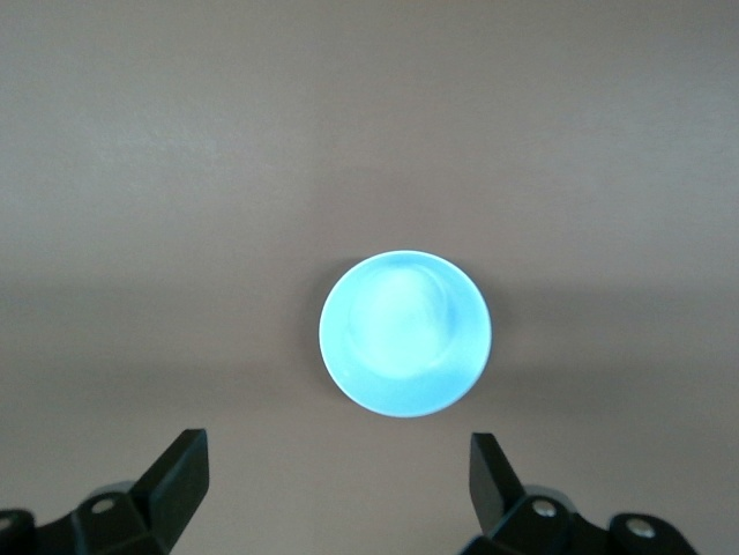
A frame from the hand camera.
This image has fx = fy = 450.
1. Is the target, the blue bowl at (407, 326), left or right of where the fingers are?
Looks like right.
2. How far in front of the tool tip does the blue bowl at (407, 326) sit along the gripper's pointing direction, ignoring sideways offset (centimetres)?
Estimated 19.0 centimetres.
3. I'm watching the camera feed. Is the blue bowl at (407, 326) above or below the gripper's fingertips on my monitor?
In the picture, the blue bowl at (407, 326) is above the gripper's fingertips.
